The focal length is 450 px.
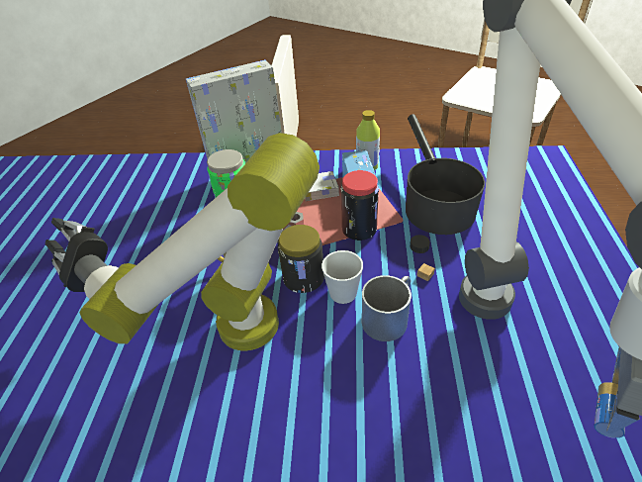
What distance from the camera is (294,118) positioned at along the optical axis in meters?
2.657

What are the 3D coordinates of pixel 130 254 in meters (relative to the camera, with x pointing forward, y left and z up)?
(1.032, 0.436, -0.032)

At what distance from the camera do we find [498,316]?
2.759ft

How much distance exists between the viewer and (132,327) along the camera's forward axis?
0.687 meters

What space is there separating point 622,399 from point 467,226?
581 mm

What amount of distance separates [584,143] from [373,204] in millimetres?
2139

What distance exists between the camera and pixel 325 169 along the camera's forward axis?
1234 millimetres

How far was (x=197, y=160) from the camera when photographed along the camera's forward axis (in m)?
1.300

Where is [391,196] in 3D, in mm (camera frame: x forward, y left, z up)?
(1135, -176, 112)

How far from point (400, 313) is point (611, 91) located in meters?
0.449

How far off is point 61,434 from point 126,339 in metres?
0.205

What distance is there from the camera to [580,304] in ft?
2.837

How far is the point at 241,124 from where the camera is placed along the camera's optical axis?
1110 mm

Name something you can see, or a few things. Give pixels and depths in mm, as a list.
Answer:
- cap [419,243]: 984 mm
- pot [441,187]: 1131 mm
- box [323,187]: 1128 mm
- bottle [369,137]: 1142 mm

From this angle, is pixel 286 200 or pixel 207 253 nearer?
pixel 286 200

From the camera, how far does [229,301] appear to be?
0.740 m

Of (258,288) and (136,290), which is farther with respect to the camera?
(258,288)
